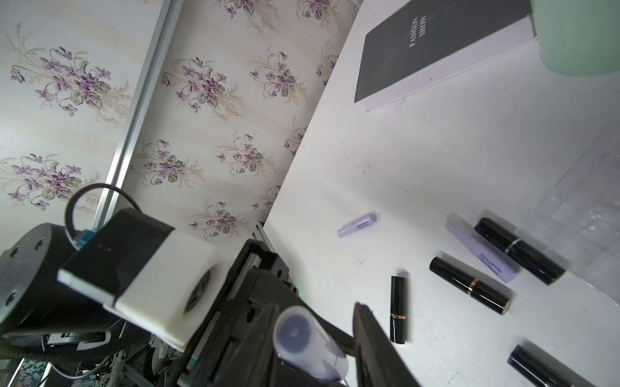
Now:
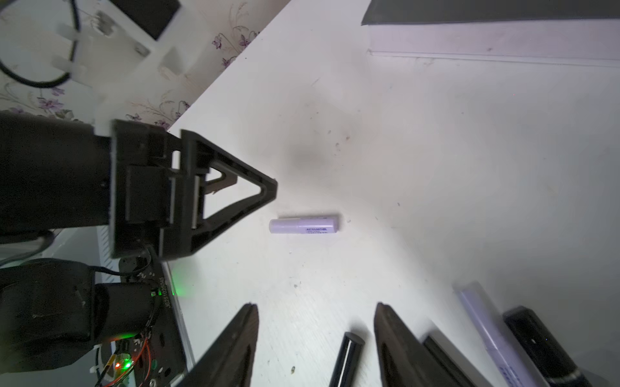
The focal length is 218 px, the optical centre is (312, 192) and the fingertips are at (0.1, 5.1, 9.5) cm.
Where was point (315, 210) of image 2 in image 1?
[361, 215]
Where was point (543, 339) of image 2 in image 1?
[495, 230]
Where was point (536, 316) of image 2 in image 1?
[489, 219]
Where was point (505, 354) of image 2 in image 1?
[478, 248]
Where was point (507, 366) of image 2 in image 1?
[479, 254]
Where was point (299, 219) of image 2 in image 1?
[352, 222]
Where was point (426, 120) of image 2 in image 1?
[408, 135]
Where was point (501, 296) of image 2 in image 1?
[474, 218]
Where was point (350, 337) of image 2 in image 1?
[395, 276]
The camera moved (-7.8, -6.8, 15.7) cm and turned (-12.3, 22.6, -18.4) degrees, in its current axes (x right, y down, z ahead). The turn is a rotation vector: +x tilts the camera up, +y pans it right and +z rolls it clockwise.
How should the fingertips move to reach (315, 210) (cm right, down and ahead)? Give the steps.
Same point in image 1: (361, 215)
Lens distortion: small
With the camera's turn undone = (361, 215) rotated by (12.3, -22.6, 18.4) degrees = (273, 169)
Parallax in x = 273 - 315 = -42 px
Pixels from centre = 273 - 312 = -39 px
Depth = (focal length * move right - pixels from centre * move ahead) / parallax = (218 * (-7.8) - (-39) * 15.7) / (-42) = (-1700.4 - (-612.3)) / (-42) = -1088.1 / (-42) = 25.9 cm
Right of the camera ~ 0.4 cm
Down from the camera ~ 2.0 cm
From the fingertips = (right, down, depth) - fingertips = (0.4, 2.0, 25.9) - (0.1, 5.1, 9.5) = (0.3, -3.1, 16.4) cm
Between the fingers? no
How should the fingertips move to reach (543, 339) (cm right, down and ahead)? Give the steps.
Same point in image 1: (495, 230)
Lens distortion: small
With the camera's turn undone = (495, 230) rotated by (12.3, -22.6, 18.4) degrees = (369, 212)
Parallax in x = 369 - 543 = -174 px
Pixels from centre = 369 - 312 = 57 px
Depth = (focal length * move right - pixels from centre * move ahead) / parallax = (218 * (-7.8) - 57 * 15.7) / (-174) = (-1700.4 - 894.9) / (-174) = -2595.3 / (-174) = 14.9 cm
Right of the camera ~ 15.9 cm
Down from the camera ~ 9.5 cm
From the fingertips = (right, down, depth) - fingertips = (15.9, 9.5, 14.9) - (0.1, 5.1, 9.5) = (15.8, 4.4, 5.4) cm
Between the fingers? no
